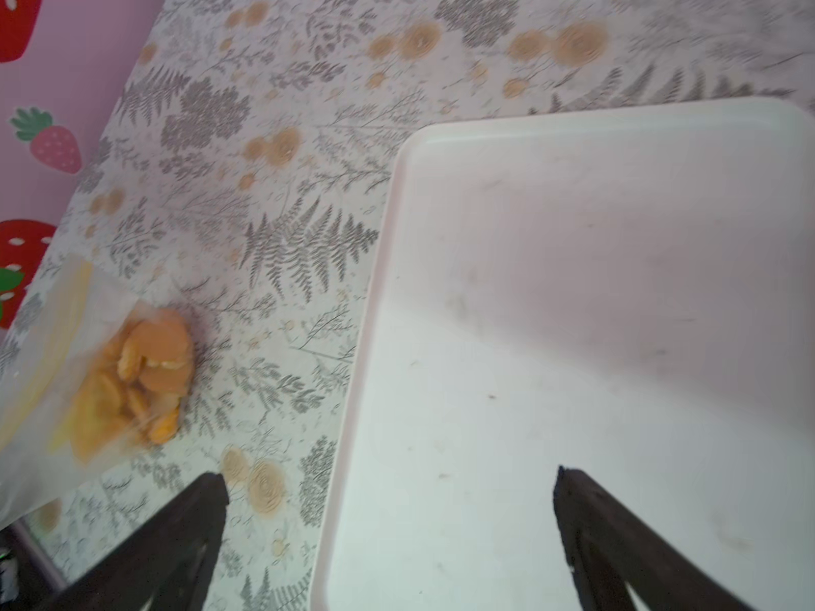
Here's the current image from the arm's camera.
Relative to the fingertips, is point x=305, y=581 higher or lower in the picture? Lower
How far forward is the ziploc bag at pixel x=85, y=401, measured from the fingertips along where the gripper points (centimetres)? 15.1 centimetres
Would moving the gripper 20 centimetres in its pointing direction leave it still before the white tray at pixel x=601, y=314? No
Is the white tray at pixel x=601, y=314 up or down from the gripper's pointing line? Down
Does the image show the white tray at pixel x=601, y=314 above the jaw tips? Yes
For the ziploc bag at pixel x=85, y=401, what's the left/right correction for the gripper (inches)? Left by 9.9 inches
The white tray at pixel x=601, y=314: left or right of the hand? Right
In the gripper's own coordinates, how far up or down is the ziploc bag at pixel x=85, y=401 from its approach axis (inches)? Down by 4.2 inches
